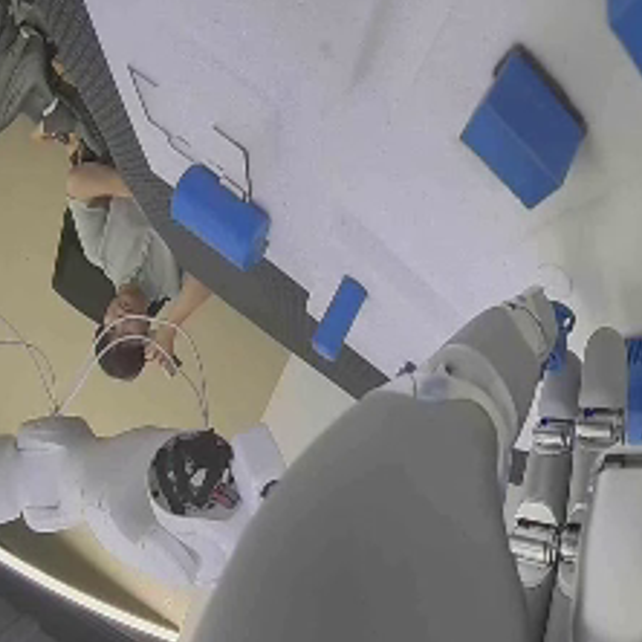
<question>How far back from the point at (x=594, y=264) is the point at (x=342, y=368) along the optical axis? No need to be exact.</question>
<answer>0.44 m</answer>
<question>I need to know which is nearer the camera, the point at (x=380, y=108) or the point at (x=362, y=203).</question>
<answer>the point at (x=380, y=108)</answer>
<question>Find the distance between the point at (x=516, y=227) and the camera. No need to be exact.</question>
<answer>0.12 m</answer>
